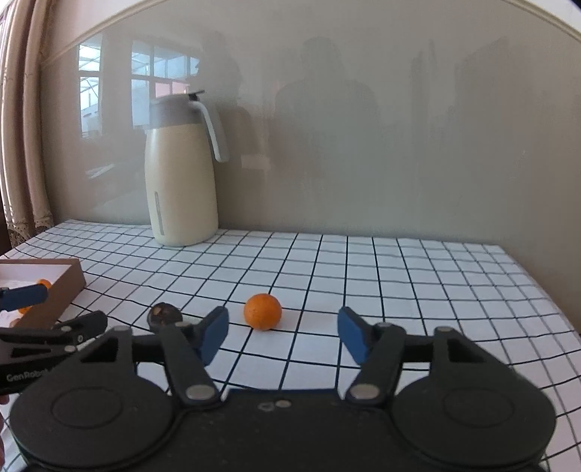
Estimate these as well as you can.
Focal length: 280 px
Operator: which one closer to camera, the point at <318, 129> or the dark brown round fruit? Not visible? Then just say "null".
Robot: The dark brown round fruit, by the look of it.
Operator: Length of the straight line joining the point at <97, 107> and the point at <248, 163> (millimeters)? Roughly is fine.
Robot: Roughly 457 mm.
